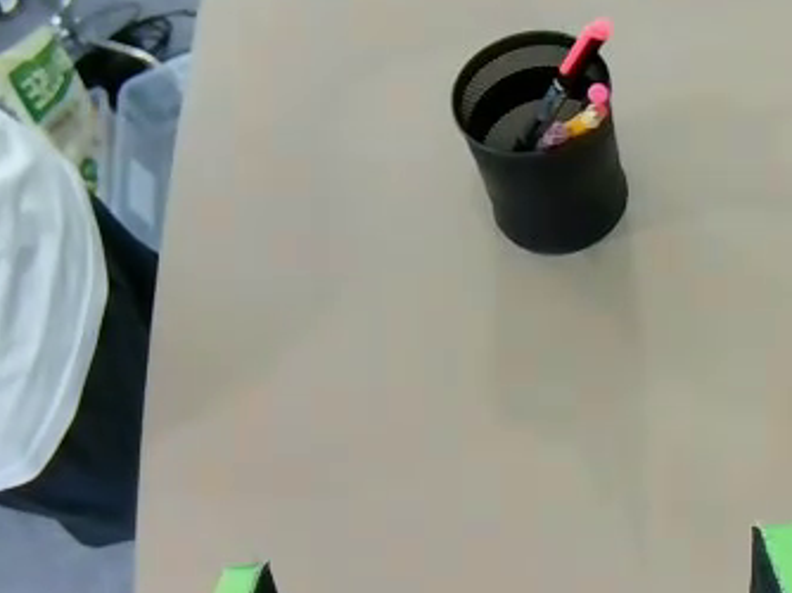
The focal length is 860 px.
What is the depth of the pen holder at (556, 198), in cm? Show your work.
Physical size ≈ 12.5 cm
Opposite edges: (505, 38), (587, 246)
Size in the image = √((587 - 505)² + (246 - 38)²) = 224 px
Distance = focal length · physical size / size in the image = 860 · 12.5 / 224 = 48.0 cm
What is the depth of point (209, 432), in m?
0.499
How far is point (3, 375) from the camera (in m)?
0.591
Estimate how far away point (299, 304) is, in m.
0.523
